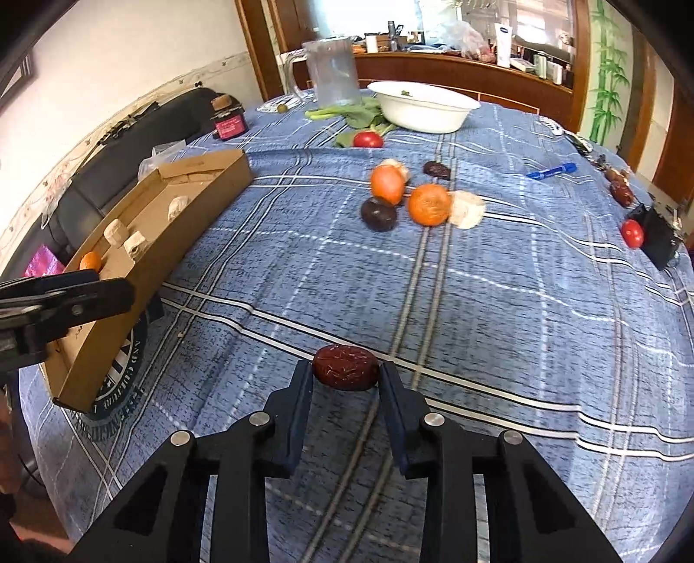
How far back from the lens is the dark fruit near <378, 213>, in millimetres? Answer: About 179 mm
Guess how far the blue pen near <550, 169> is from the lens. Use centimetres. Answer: About 21.6 cm
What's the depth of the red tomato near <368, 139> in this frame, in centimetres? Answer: About 24.7 cm
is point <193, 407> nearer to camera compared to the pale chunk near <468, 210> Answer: Yep
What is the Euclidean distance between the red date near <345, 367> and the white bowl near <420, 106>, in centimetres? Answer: About 30.1 cm
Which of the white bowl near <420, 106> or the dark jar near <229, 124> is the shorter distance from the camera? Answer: The white bowl
